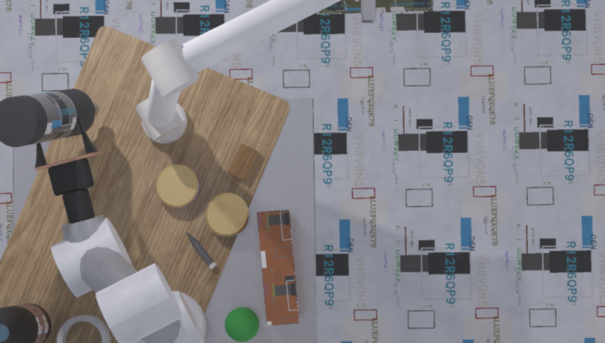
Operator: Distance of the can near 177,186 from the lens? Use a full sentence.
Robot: The can near 177,186 lies at roughly 3.16 m from the camera.
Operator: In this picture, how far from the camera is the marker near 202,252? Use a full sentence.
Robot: From the viewpoint of this photo, the marker near 202,252 is 3.17 m away.
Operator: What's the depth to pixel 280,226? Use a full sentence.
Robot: By my estimate, pixel 280,226 is 2.90 m from the camera.
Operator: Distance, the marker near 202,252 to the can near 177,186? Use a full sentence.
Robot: Measured point to point, the marker near 202,252 and the can near 177,186 are 0.14 m apart.
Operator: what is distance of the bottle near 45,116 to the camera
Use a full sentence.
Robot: Looking through the camera, the bottle near 45,116 is about 2.85 m away.
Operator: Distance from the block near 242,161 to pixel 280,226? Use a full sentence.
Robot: Measured point to point, pixel 280,226 and the block near 242,161 are 0.31 m apart.
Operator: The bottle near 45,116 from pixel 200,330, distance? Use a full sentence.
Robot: Going straight from the bottle near 45,116 to pixel 200,330 covers 0.56 m.
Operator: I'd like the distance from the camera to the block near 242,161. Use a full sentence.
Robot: The distance between the lens and the block near 242,161 is 3.17 m.
